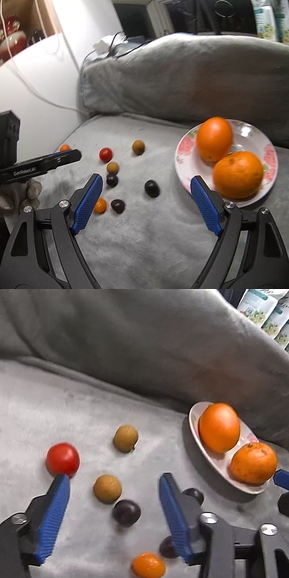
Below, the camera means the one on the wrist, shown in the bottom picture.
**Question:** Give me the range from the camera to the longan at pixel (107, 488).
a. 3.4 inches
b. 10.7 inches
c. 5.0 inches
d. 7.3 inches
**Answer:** d

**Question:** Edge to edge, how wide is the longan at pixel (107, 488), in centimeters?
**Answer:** 2.8 centimeters

